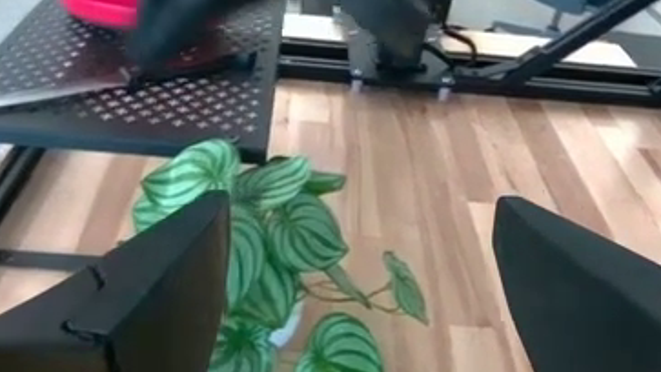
Input: Which way to the black perforated stand @ <121, 99> from the tool tip, left or right? Use a full sentence.
Output: The black perforated stand @ <121, 99> lies to the gripper's left.
Input: From where this photo was taken, how far away is the black perforated stand @ <121, 99>? (in centimeters) Use a full sentence.
Output: The black perforated stand @ <121, 99> is at a depth of 42.0 centimetres.
